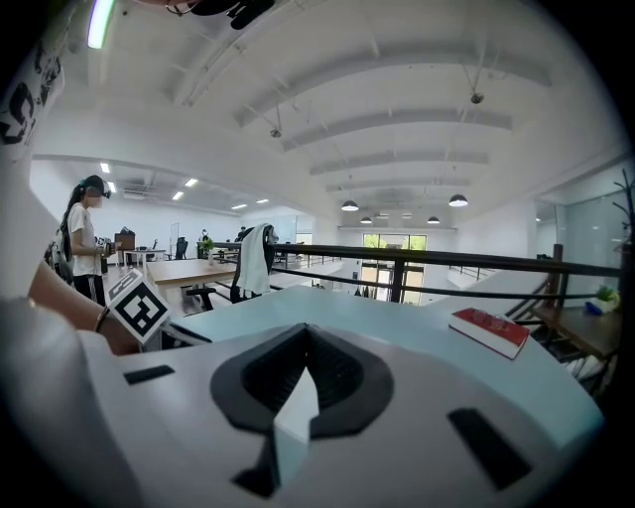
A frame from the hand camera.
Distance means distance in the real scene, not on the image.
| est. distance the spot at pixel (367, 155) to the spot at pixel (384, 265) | 15.6 ft. |
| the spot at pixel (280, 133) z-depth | 6.8 ft. |
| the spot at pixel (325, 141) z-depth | 10.9 ft. |
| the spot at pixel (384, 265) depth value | 21.5 ft. |
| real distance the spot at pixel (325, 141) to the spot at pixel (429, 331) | 14.1 ft. |
